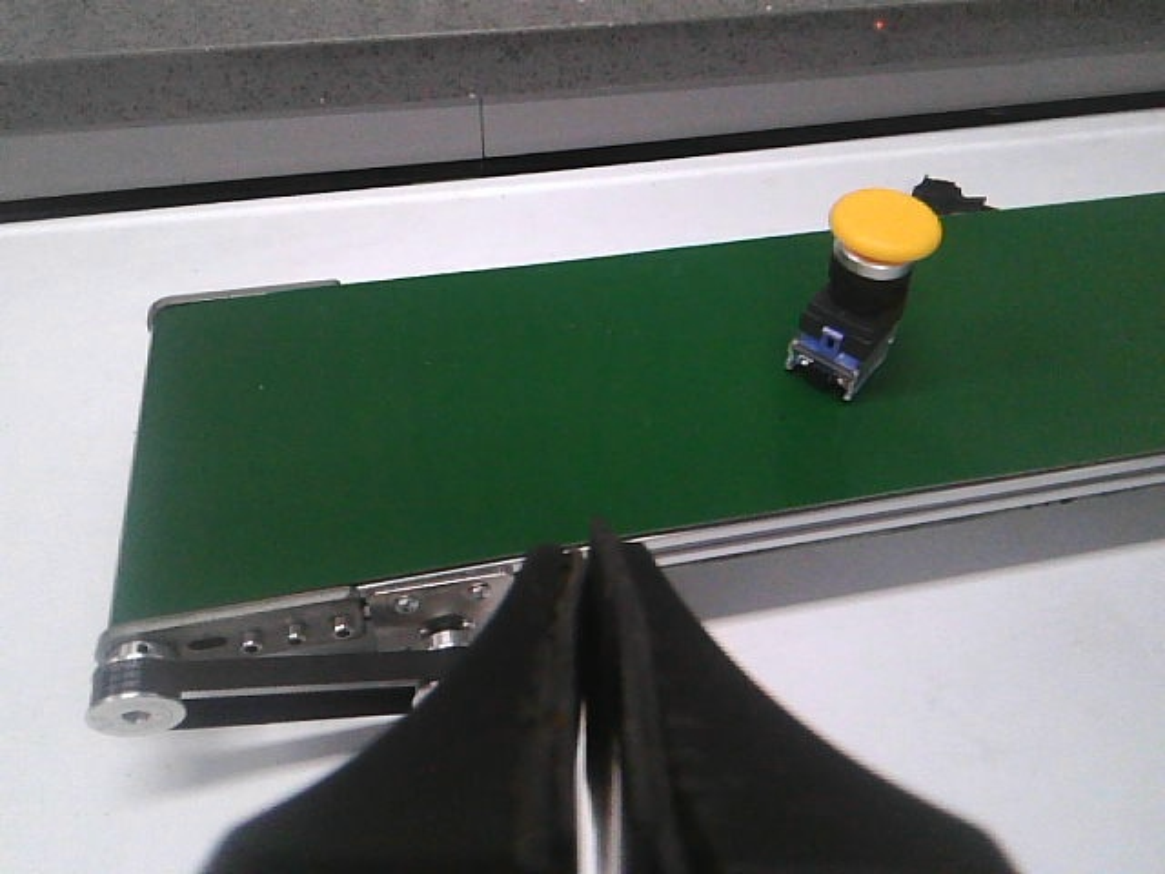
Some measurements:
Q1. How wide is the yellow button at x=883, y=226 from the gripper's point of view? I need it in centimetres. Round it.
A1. ~4 centimetres

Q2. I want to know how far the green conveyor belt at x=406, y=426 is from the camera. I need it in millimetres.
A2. ~339 millimetres

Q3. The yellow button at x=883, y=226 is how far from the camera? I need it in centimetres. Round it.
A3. ~30 centimetres

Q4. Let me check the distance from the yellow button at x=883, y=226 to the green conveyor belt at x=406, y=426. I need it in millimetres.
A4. ~185 millimetres

